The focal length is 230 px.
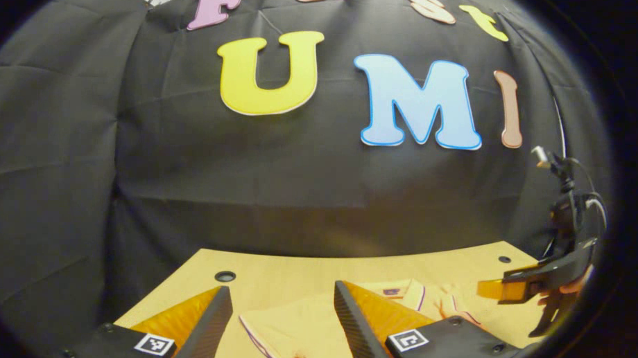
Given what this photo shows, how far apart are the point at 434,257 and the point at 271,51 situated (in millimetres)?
953

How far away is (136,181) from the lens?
64.5 centimetres

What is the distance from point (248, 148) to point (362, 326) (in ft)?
2.050

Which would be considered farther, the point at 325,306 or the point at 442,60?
the point at 442,60

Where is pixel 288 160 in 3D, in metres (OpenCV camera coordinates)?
(-0.088, -0.060, 0.634)

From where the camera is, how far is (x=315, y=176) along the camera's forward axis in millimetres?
633

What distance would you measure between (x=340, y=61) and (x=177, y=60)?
2.113ft

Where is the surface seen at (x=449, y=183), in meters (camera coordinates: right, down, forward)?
(0.421, 0.009, 0.622)

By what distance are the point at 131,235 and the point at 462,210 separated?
128.8cm

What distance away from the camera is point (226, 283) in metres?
0.462

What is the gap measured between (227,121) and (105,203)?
2.105ft

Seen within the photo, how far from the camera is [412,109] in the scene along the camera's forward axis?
1.990 ft

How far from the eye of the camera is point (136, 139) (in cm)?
63.9

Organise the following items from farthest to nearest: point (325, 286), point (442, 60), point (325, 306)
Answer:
point (442, 60) → point (325, 286) → point (325, 306)

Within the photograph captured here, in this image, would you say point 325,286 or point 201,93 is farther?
point 201,93

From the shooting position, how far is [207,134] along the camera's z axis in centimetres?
63.5

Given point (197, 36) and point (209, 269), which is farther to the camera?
point (197, 36)

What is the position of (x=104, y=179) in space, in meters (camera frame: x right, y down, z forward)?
(-0.848, -0.012, 0.578)

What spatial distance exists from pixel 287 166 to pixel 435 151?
0.456m

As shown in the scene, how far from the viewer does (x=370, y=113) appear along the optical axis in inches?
24.79

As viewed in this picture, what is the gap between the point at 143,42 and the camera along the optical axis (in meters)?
0.632

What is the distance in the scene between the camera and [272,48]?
643 mm

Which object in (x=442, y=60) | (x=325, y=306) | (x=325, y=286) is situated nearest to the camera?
(x=325, y=306)
